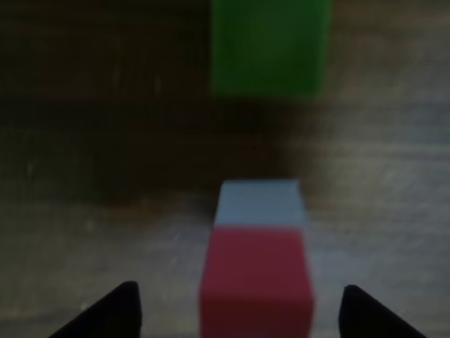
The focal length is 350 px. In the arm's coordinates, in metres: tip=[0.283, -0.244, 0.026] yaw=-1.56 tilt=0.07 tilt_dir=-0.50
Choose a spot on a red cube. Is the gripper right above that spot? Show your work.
Red cube: at (254, 299)
Spot straight below the gripper: (236, 306)
Error right in the picture ≈ 0.004 m
Error up in the picture ≈ 0.016 m
Picture right, in the arm's axes = (cos(yaw), sin(yaw)) = (cos(-1.56), sin(-1.56)) = (0.011, -1.000)
Picture up, in the arm's axes = (-sin(yaw), cos(yaw)) = (1.000, 0.011)
Move = error right × picture right + error up × picture up = 0.004 × (0.011, -1.000) + 0.016 × (1.000, 0.011) = (0.016, -0.004) m
Goal = tip + move = (0.283, -0.244) + (0.016, -0.004) = (0.299, -0.248) m
Length of the move = √(0.016² + (-0.004)²) = 0.016 m
Lined up (within 0.02 m)? 0.016 < 0.02, so yes
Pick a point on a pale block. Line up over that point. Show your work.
Pale block: at (262, 204)
Spot straight below the gripper: (236, 306)
Error right in the picture ≈ 0.007 m
Error up in the picture ≈ 0.020 m
Picture right, in the arm's axes = (cos(yaw), sin(yaw)) = (cos(-1.56), sin(-1.56)) = (0.011, -1.000)
Picture up, in the arm's axes = (-sin(yaw), cos(yaw)) = (1.000, 0.011)
Move = error right × picture right + error up × picture up = 0.007 × (0.011, -1.000) + 0.020 × (1.000, 0.011) = (0.020, -0.007) m
Goal = tip + move = (0.283, -0.244) + (0.020, -0.007) = (0.303, -0.251) m
Length of the move = √(0.020² + (-0.007)²) = 0.021 m
Lined up already (within 0.02 m)? 0.021 ≥ 0.02, so no
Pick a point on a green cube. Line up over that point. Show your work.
Green cube: at (265, 35)
Spot straight below the gripper: (236, 306)
Error right in the picture ≈ 0.007 m
Error up in the picture ≈ 0.069 m
Picture right, in the arm's axes = (cos(yaw), sin(yaw)) = (cos(-1.56), sin(-1.56)) = (0.011, -1.000)
Picture up, in the arm's axes = (-sin(yaw), cos(yaw)) = (1.000, 0.011)
Move = error right × picture right + error up × picture up = 0.007 × (0.011, -1.000) + 0.069 × (1.000, 0.011) = (0.069, -0.006) m
Goal = tip + move = (0.283, -0.244) + (0.069, -0.006) = (0.352, -0.250) m
Length of the move = √(0.069² + (-0.006)²) = 0.069 m
Lined up already (within 0.02 m)? 0.069 ≥ 0.02, so no
